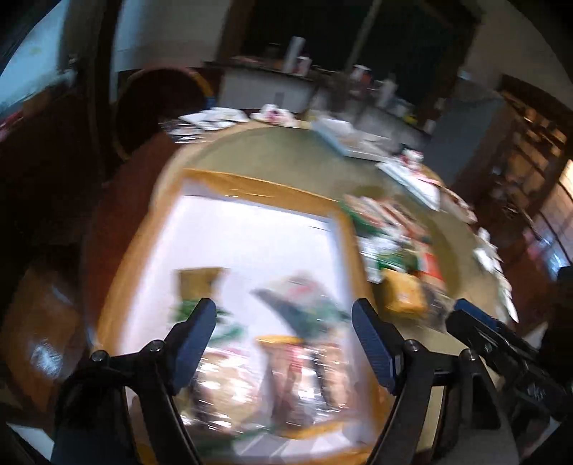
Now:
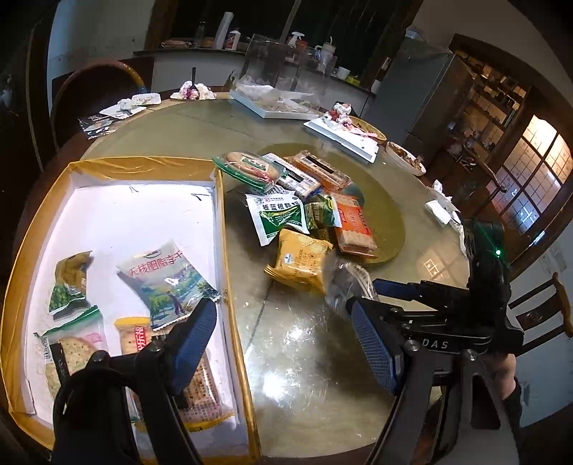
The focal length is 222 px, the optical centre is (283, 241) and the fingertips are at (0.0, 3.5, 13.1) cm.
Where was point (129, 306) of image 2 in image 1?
[273, 325]
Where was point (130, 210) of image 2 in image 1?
[253, 230]
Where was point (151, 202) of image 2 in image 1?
[274, 227]
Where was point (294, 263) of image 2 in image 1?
[407, 299]
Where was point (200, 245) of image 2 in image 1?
[325, 277]
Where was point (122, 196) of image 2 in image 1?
[240, 214]
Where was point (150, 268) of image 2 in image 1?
[301, 293]
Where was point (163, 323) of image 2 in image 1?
[315, 343]
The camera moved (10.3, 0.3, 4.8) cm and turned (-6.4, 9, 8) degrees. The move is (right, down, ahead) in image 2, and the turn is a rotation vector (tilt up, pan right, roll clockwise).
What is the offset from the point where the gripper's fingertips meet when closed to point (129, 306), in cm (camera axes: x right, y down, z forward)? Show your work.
Match in image 1: (273, 325)
Lens distortion: too large to triangulate
Depth by eye ≈ 15.8 cm
Right of the camera ≈ -13.9 cm
Down from the camera ≈ 5.8 cm
From the fingertips = (right, down, depth) - fingertips = (-13.9, 5.8, 15.8) - (0.0, 3.5, 13.1) = (-13.9, 2.3, 2.7) cm
If I closed now, would that point be between the fingertips? no
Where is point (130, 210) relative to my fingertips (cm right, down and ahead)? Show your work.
Match in image 1: (253, 230)
Lens distortion: too large to triangulate
Depth by eye ≈ 21.7 cm
Right of the camera ≈ -18.4 cm
Down from the camera ≈ -3.8 cm
From the fingertips = (right, down, depth) - fingertips = (-18.4, -3.8, 21.7) - (0.0, 3.5, 13.1) = (-18.4, -7.3, 8.6) cm
If I closed now, would that point be between the fingertips? no
